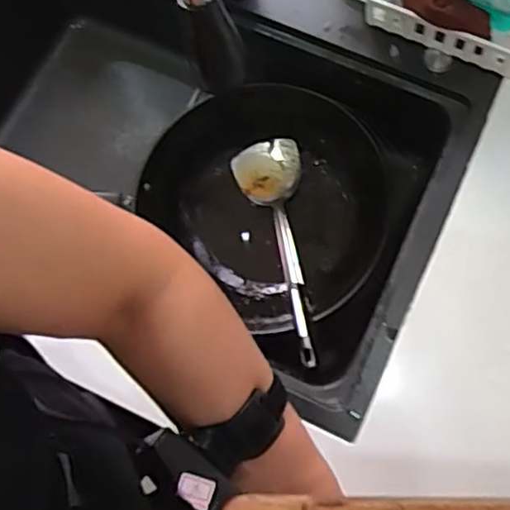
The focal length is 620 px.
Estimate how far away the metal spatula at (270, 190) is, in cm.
81.7
